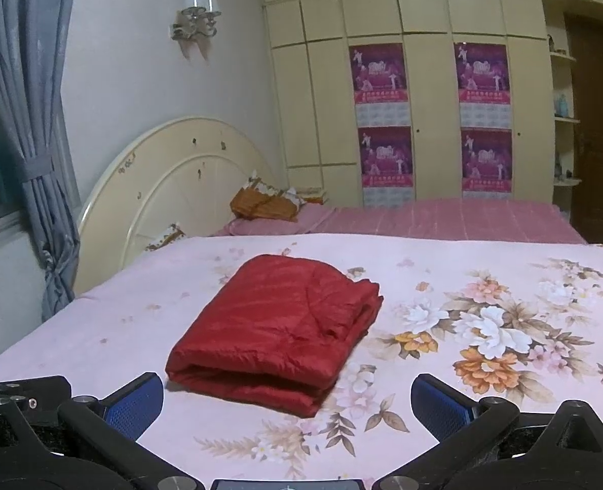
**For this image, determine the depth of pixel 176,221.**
The z-distance from the camera to pixel 176,221 is 62.4 inches.

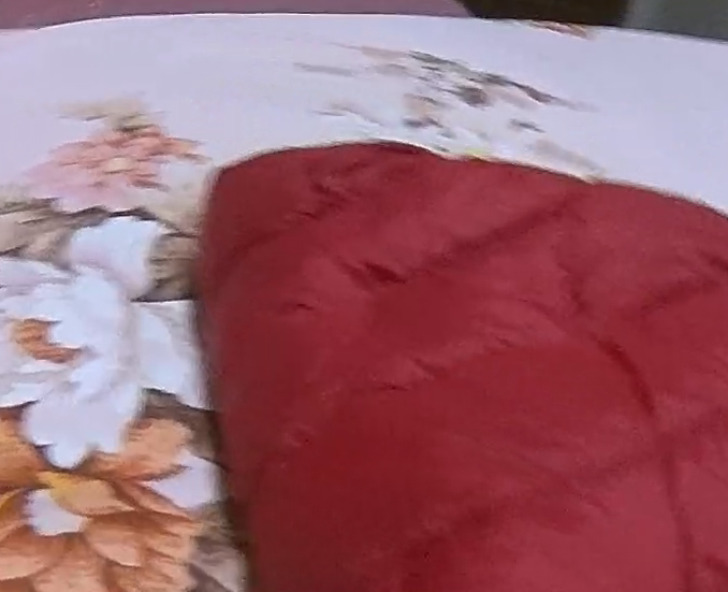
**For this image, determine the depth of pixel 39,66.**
The z-distance from the camera to pixel 39,66 is 19.4 inches.

